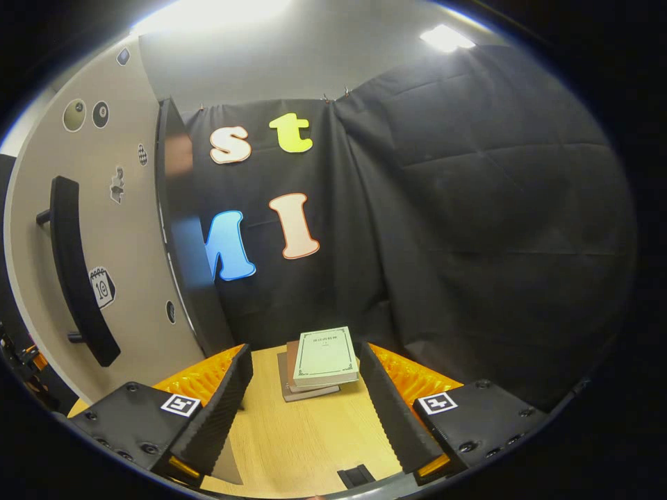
When you look at this photo, can you tell me which of the two, the surface at 332,292 or the surface at 160,153, is positioned farther away from the camera that took it?
=> I'd go with the surface at 332,292.
hey which is further back, the surface at 482,194 or the surface at 207,147
=> The surface at 207,147, by depth.
Under 120 centimeters from the camera, the surface at 305,192? Reply YES or NO.
=> YES
the depth at the surface at 314,340, in cm?
=> 60.8 centimeters, roughly.
The surface at 263,189 is how far from the camera, in cm?
=> Approximately 78.8 centimeters.
